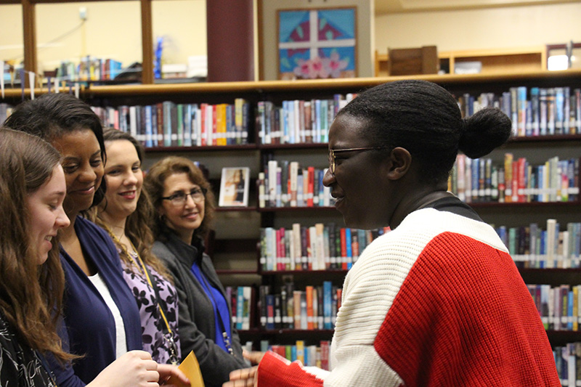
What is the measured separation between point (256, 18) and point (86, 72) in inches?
123

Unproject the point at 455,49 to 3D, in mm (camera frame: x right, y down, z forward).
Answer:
(2277, -1982, 7828)

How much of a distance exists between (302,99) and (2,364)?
361 cm

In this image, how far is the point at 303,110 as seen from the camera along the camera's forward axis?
419cm

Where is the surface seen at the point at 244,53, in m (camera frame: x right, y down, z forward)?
(-0.36, -1.10, 4.46)

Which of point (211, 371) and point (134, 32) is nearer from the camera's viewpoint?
point (211, 371)

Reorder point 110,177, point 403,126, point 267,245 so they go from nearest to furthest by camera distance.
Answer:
point 403,126
point 110,177
point 267,245

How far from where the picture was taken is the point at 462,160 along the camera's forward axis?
4020 mm

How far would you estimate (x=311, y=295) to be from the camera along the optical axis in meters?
4.13

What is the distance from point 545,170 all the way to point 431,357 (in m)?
3.44

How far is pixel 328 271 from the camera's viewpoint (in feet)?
13.5

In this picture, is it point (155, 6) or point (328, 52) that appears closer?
point (328, 52)

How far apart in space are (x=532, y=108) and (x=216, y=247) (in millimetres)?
2556

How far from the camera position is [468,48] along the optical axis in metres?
7.82

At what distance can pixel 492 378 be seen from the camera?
917 mm

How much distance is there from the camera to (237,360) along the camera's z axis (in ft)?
8.17

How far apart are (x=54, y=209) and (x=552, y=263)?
142 inches

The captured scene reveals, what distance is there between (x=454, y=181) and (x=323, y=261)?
1100 millimetres

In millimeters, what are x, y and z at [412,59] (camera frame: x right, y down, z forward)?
(948, -1035, 4398)

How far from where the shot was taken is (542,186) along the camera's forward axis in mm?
3994

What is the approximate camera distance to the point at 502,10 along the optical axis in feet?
25.5

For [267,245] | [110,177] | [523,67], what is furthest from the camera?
[523,67]

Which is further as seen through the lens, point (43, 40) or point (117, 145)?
point (43, 40)
